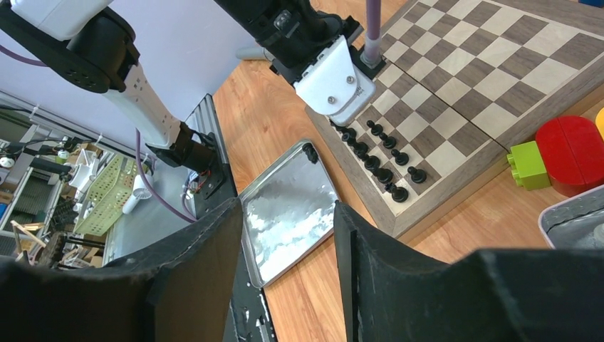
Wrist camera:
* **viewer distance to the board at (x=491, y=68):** 32 centimetres.
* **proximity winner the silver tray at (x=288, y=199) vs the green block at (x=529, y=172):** The green block.
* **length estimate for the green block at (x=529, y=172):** 4 centimetres.
